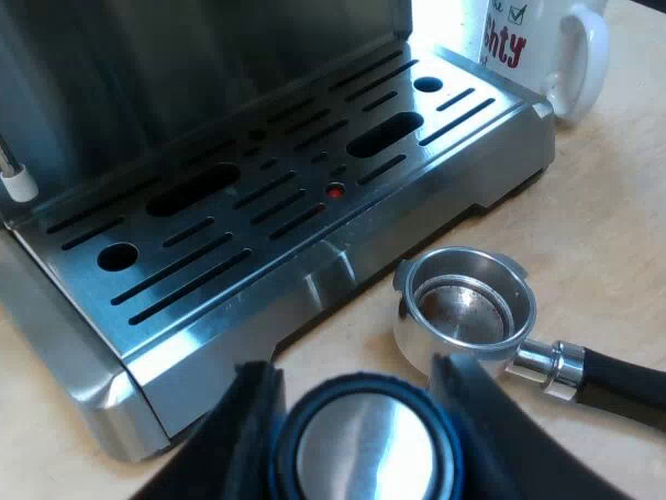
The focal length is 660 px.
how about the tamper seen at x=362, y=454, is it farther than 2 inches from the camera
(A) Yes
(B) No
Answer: (A)
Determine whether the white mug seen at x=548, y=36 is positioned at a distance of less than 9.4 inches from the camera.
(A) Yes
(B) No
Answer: (B)
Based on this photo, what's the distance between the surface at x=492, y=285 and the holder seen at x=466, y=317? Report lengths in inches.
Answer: 0.8 inches.
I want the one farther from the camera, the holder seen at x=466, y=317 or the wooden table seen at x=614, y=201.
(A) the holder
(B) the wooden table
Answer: (B)
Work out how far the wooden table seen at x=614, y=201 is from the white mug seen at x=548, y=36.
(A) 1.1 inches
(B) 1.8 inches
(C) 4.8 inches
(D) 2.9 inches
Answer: (C)
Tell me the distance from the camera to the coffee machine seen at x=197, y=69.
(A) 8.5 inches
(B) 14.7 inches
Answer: (B)
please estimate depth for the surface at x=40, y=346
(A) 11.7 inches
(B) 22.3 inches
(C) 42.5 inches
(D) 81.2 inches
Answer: (A)
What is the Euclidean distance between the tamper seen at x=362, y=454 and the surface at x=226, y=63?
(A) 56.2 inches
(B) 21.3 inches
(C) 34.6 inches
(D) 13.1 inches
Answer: (D)
